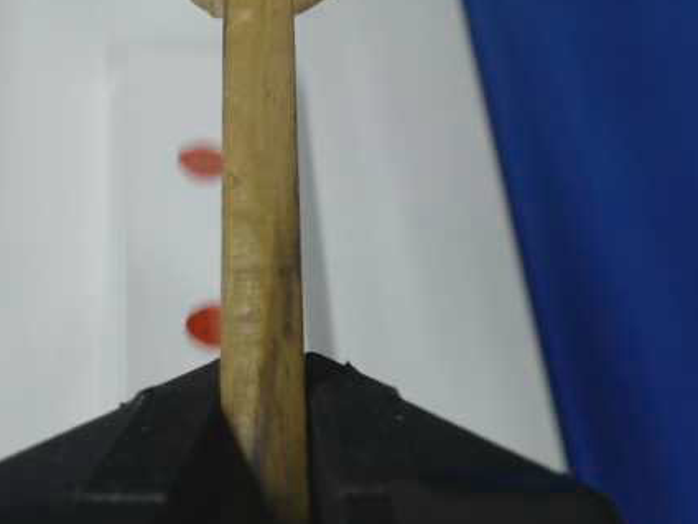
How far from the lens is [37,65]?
0.388 meters

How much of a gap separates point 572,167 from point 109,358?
0.188 metres

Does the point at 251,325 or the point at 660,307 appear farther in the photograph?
the point at 660,307

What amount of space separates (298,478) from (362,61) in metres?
0.316

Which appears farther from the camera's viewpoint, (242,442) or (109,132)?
(109,132)

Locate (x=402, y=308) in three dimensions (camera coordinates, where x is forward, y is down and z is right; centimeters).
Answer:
(36.7, 1.6, 1.8)

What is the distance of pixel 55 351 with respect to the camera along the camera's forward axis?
33.3cm

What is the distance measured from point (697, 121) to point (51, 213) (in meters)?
0.251

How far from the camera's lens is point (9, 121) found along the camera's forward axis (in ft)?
1.220

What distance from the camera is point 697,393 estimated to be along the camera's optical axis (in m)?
0.366

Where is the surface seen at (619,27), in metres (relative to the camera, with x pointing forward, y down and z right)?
(0.453, -0.096, 0.111)

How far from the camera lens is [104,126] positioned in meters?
0.379

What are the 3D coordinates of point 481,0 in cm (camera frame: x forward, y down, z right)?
(44.8, -10.6, 5.4)

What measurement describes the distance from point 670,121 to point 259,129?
1.064 ft

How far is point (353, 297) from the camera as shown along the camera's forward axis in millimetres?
366

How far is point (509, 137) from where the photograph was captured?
1.355 feet

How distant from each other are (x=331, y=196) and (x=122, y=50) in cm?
9.6

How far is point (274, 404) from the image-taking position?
0.411 feet

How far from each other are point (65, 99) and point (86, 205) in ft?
0.150

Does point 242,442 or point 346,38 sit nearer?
point 242,442

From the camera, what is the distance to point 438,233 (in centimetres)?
38.6
